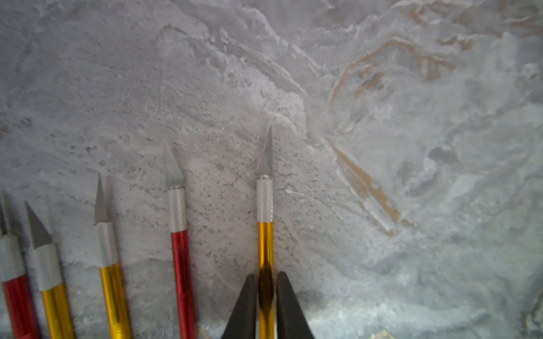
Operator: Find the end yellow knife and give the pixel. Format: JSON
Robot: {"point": [265, 240]}
